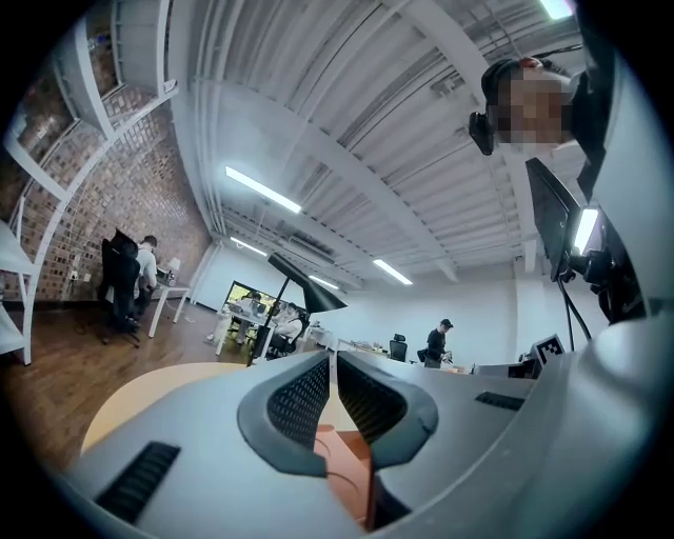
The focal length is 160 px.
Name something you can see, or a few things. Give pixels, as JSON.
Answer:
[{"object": "box", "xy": [348, 463]}]

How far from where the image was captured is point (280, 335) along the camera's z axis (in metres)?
2.492

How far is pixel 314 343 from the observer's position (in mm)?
4512
